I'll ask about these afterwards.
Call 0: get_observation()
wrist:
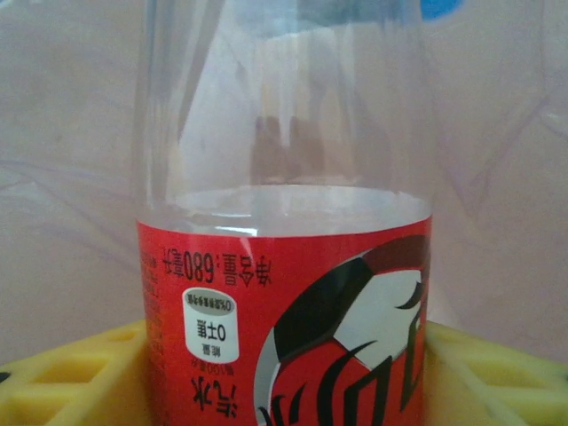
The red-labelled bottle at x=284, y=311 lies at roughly 55 millimetres from the camera.
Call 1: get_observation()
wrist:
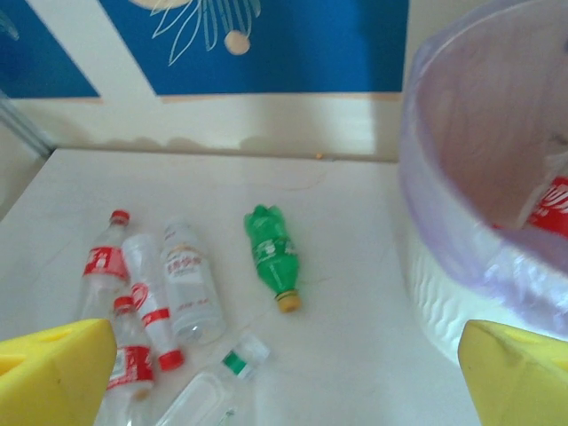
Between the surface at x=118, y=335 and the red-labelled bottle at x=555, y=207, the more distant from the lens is the surface at x=118, y=335.
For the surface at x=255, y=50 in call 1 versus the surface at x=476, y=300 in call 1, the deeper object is the surface at x=255, y=50 in call 1.
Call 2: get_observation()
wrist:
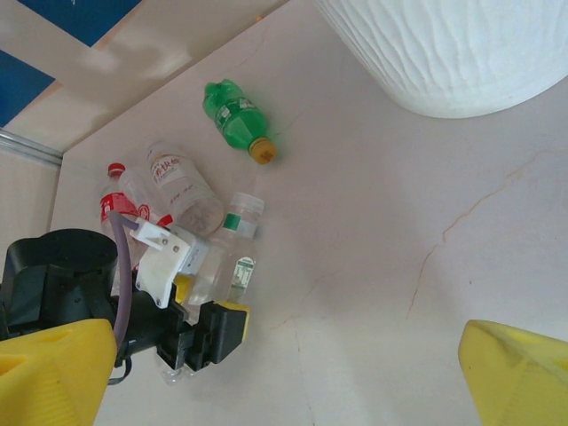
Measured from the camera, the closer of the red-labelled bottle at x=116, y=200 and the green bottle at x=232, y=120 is the green bottle.
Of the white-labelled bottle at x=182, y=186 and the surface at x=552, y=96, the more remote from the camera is the white-labelled bottle at x=182, y=186.
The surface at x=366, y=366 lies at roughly 332 millimetres from the camera.
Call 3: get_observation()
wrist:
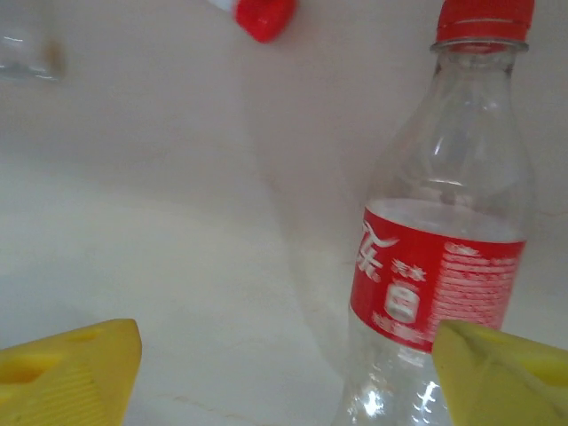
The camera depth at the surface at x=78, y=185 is 282 millimetres.
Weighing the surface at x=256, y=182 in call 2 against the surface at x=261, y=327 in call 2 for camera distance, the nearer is the surface at x=261, y=327 in call 2.
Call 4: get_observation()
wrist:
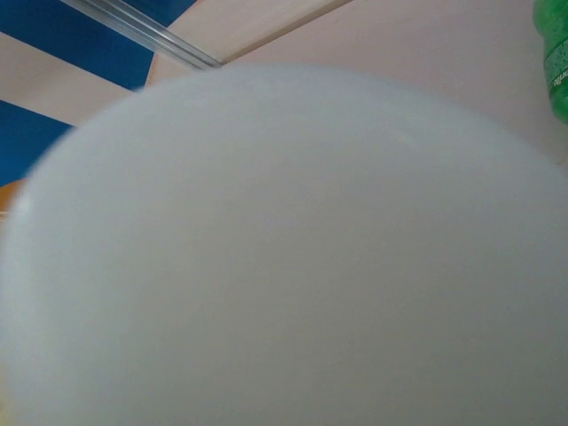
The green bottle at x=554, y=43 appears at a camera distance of 235 millimetres.
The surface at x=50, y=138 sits 615 millimetres from the camera.
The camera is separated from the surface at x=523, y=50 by 299 millimetres.
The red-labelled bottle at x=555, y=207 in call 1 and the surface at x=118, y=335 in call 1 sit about 517 millimetres from each other.
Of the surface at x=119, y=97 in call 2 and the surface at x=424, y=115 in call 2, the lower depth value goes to the surface at x=424, y=115 in call 2.
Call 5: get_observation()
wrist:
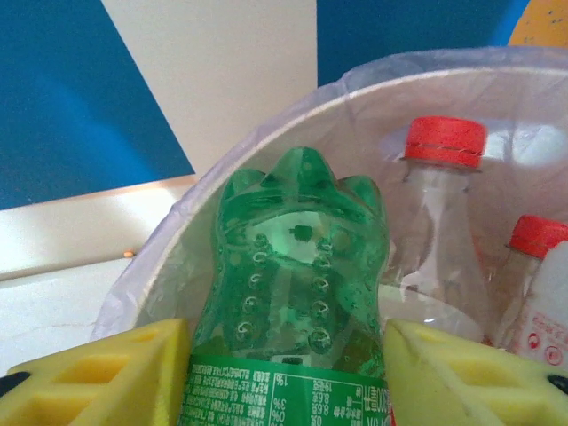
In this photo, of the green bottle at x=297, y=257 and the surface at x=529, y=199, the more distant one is the surface at x=529, y=199.
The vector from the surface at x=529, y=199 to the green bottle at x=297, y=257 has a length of 158 millimetres.
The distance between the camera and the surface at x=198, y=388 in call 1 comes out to 400 millimetres.
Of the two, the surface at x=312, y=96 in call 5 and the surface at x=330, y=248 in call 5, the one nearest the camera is the surface at x=330, y=248 in call 5.
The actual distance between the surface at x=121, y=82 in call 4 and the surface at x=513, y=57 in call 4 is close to 659 millimetres.
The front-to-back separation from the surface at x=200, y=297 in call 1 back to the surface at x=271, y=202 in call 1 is 135 millimetres.
